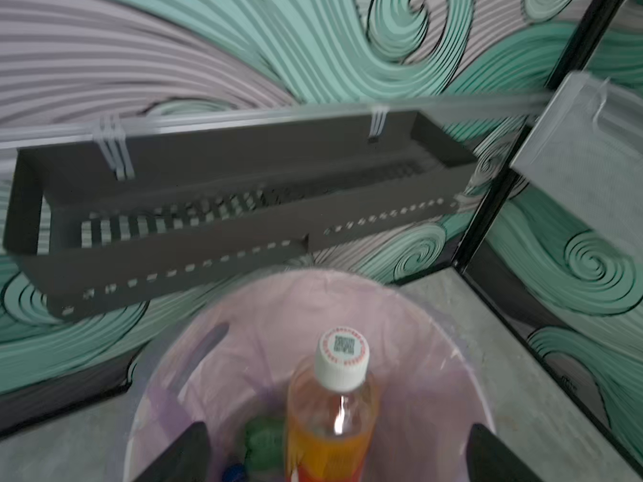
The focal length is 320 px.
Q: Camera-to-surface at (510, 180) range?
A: 0.623 meters
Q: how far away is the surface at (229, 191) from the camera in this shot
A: 0.347 meters
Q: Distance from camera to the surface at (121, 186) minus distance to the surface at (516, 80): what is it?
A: -0.184 meters
